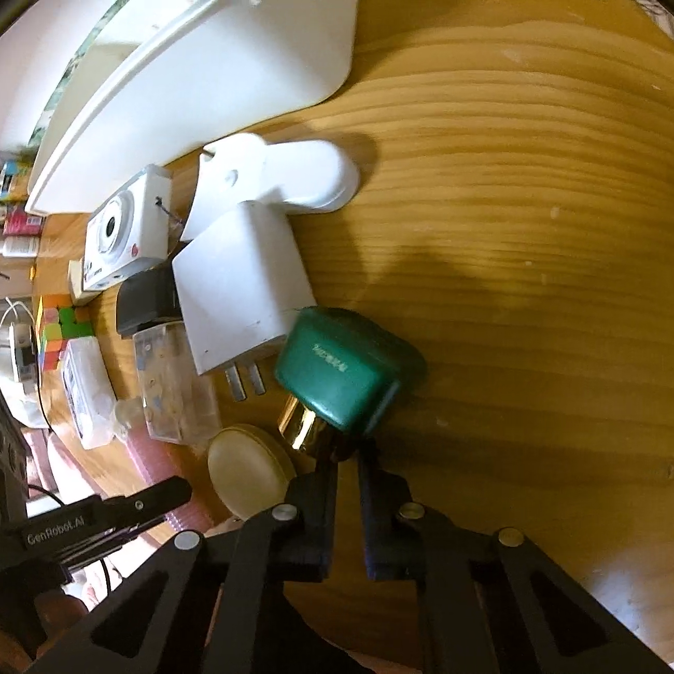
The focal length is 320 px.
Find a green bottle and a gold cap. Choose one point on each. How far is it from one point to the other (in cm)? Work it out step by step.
Green bottle: pixel (341, 366), depth ≈ 8.6 cm
Gold cap: pixel (307, 434), depth ≈ 10.4 cm
Gap in the image plane ≈ 2.5 cm
Depth gap = 10.4 - 8.6 = 1.8 cm
Straight-line distance = √(gap in the image plane² + depth gap²) = √(2.5² + 1.8²) = 3.1 cm
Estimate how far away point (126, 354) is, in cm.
20.3
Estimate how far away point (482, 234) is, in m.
0.099
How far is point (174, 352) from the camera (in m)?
0.134
